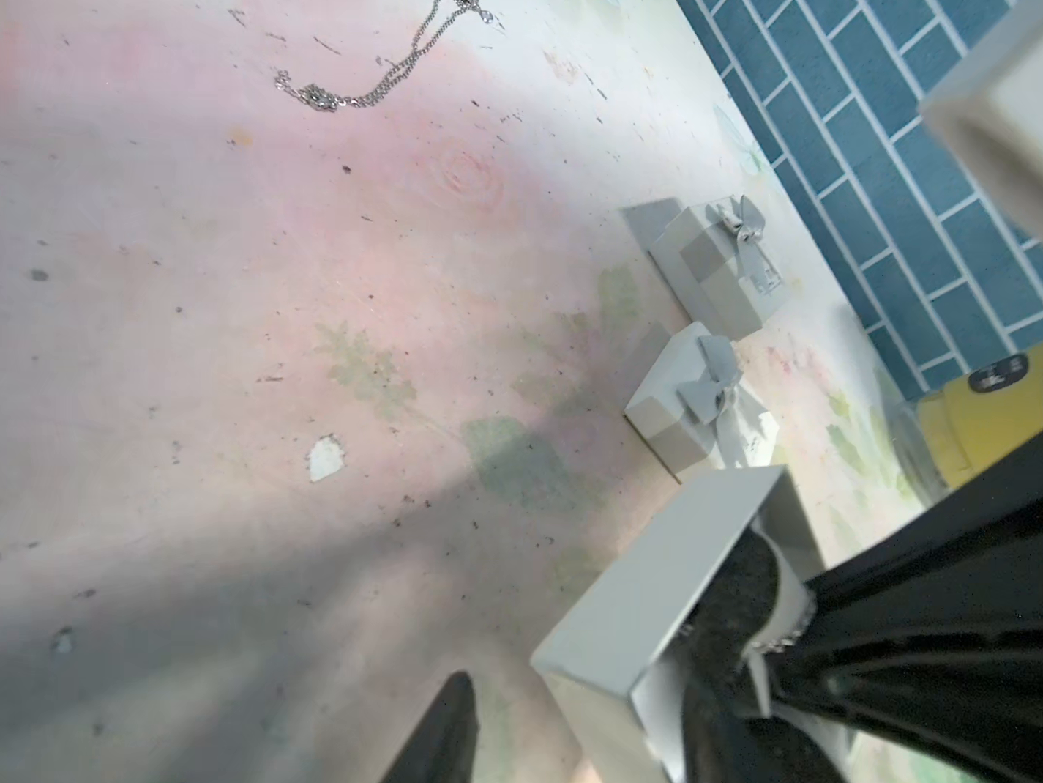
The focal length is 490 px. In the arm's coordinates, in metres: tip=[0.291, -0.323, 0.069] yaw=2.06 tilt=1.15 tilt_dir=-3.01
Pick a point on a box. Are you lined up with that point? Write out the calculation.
Box: at (717, 266)
Going straight down, the gripper lands at: (448, 692)
Error right in the image ~ 0.115 m
Error up in the image ~ 0.192 m
Image right, in the arm's axes = (cos(yaw), sin(yaw)) = (cos(2.06), sin(2.06)) = (-0.470, 0.883)
Image up, in the arm's axes = (-sin(yaw), cos(yaw)) = (-0.883, -0.470)
Move = error right * image right + error up * image up = 0.115 * (-0.470, 0.883) + 0.192 * (-0.883, -0.470) = (-0.224, 0.011) m
Target = tip + move = (0.291, -0.323) + (-0.224, 0.011) = (0.067, -0.312) m
Distance to move = sqrt((-0.224)**2 + 0.011**2) = 0.224 m
Lined up (within 0.02 m)? 0.224 >= 0.02, so no
